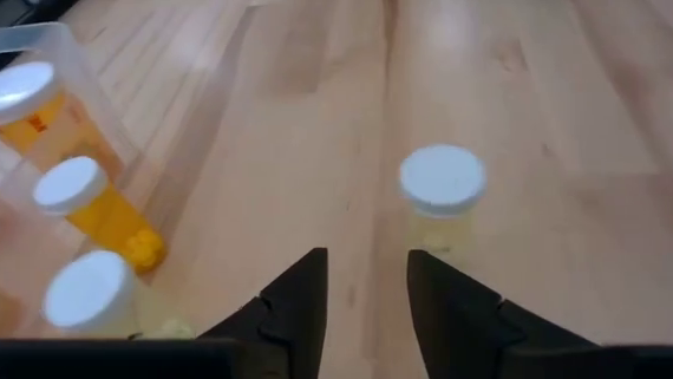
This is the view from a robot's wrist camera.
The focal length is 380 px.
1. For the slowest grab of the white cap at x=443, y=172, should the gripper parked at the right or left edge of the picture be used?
left
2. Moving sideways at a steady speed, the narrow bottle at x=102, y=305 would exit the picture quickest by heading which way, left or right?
left
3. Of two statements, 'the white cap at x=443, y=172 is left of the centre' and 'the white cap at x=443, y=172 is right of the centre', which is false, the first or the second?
the first
